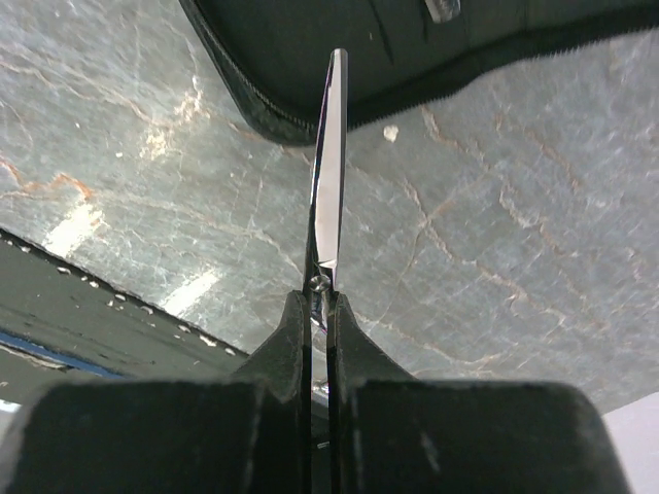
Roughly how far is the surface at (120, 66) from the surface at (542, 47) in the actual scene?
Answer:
Approximately 15.3 centimeters.
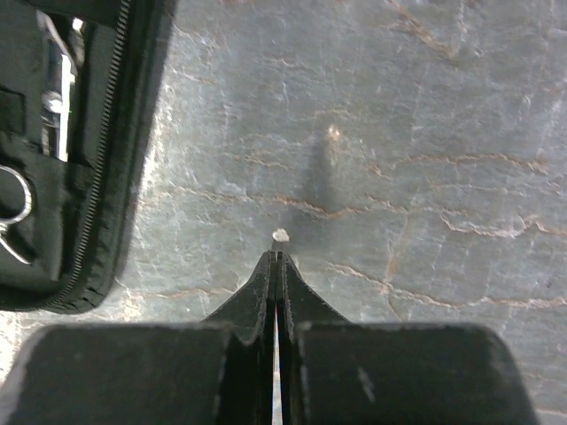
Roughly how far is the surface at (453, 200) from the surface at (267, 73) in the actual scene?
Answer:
Approximately 9.4 centimeters.
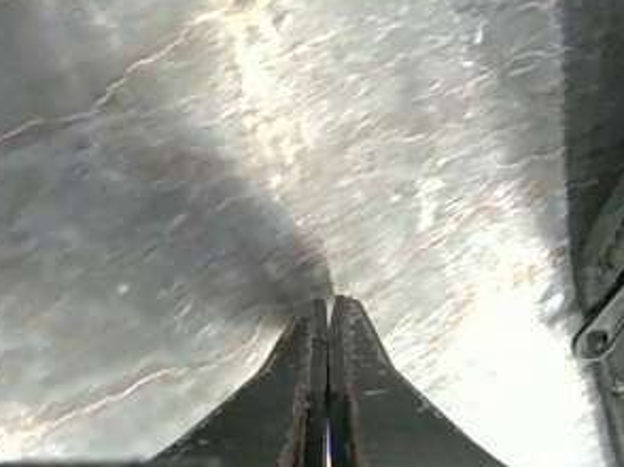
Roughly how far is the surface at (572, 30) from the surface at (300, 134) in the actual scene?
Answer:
Approximately 5.4 centimeters.
